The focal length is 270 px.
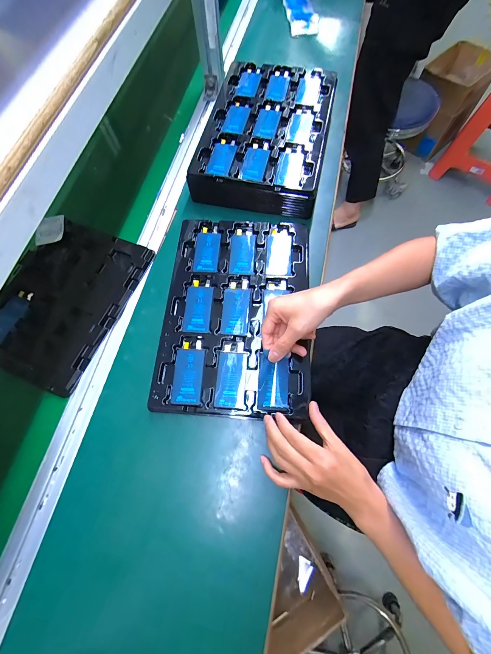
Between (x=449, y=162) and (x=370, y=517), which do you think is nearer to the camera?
(x=370, y=517)

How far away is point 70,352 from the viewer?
42.8 cm

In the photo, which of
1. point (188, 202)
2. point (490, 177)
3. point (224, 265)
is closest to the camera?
point (224, 265)

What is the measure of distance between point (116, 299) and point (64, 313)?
9.2cm

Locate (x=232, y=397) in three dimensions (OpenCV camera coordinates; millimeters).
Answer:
(-19, 102, 388)

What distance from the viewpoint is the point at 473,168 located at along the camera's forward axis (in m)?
1.214

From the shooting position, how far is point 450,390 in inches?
11.91

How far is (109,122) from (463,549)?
1086 millimetres

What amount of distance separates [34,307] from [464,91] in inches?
67.93

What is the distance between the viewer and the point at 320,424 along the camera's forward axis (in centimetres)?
36.2

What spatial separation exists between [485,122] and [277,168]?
1284 millimetres

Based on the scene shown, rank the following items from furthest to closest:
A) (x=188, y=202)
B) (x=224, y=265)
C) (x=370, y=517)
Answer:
1. (x=188, y=202)
2. (x=224, y=265)
3. (x=370, y=517)

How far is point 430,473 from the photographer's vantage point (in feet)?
0.932

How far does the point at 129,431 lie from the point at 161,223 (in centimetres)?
55.5

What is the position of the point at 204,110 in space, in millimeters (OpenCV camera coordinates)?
(-94, -493, 616)

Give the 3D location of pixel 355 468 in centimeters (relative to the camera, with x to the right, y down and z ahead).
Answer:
(13.6, 17.4, 33.4)

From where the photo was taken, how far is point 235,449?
14.78 inches

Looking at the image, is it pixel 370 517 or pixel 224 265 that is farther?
pixel 224 265

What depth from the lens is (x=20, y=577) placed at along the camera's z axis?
339 millimetres

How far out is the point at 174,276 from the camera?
45.3cm

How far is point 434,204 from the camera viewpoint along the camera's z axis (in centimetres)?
133.9

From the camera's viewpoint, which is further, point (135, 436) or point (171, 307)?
point (135, 436)

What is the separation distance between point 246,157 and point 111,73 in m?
0.224
